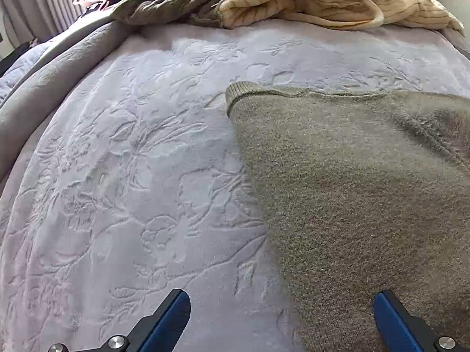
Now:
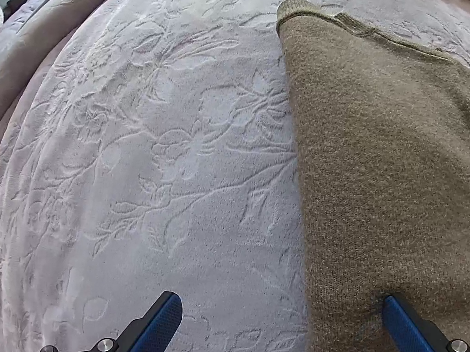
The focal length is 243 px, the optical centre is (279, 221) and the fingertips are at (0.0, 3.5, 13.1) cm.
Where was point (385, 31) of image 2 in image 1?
[332, 86]
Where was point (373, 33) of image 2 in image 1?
[308, 92]
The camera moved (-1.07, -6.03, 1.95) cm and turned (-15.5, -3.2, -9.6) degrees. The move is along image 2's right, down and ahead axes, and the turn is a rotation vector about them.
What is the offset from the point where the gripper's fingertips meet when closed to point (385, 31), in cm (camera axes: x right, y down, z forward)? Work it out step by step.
Same point in image 1: (332, 86)
Lens distortion: too large to triangulate
Depth ≈ 17.6 cm
Right of the camera ≈ 11.0 cm
Down from the camera ≈ -19.8 cm
From the fingertips = (right, down, depth) − fingertips = (11.0, -19.8, 17.6) − (0.0, 3.5, 13.1) = (11.0, -23.3, 4.5) cm
If I closed now, would that point be between the fingertips? no
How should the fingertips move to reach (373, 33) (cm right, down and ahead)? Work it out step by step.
Same point in image 1: (308, 92)
Lens distortion: too large to triangulate
Depth ≈ 17.7 cm
Right of the camera ≈ 9.5 cm
Down from the camera ≈ -19.0 cm
From the fingertips = (right, down, depth) − fingertips = (9.5, -19.0, 17.7) − (0.0, 3.5, 13.1) = (9.5, -22.5, 4.6) cm
If I closed now, would that point be between the fingertips? no
